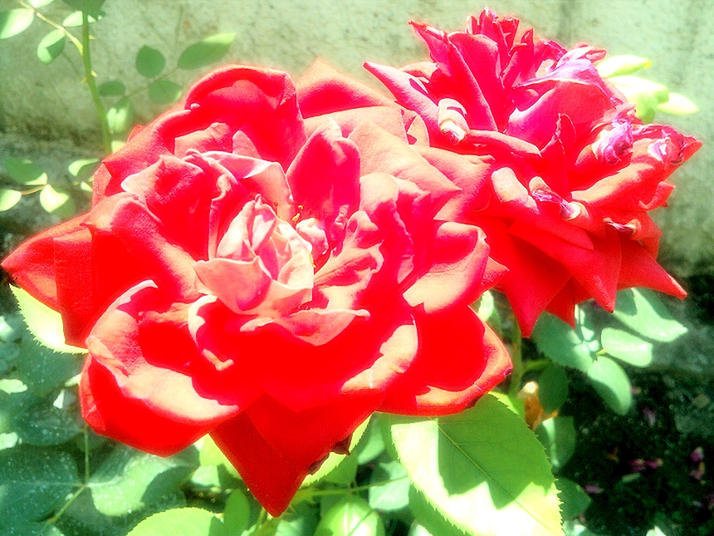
**Question:** Distance, the red rose at 545,162 to the sunlit leaf at 647,315 (mm)? No need to be exact.
**Answer:** Estimated: 115 mm.

